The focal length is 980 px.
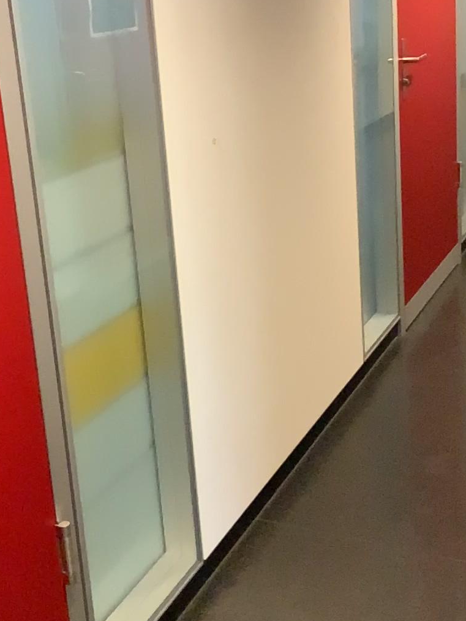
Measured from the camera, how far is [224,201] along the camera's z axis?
237 cm

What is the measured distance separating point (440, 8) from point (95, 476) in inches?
104

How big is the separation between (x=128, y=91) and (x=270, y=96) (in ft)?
1.98

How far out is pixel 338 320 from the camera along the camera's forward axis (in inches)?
125

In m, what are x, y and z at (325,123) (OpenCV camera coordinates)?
(0.28, -0.56, 2.93)

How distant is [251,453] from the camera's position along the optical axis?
2.64 m

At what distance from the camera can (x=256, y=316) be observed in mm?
2581

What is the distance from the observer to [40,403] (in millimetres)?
1723

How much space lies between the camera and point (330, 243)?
305 centimetres

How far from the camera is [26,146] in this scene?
161cm

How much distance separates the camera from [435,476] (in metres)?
2.84

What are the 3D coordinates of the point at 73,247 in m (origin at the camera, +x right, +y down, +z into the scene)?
(-0.32, -0.13, 1.95)

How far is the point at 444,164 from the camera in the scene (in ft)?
14.3

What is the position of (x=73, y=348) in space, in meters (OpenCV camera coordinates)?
(-0.33, 0.08, 2.00)
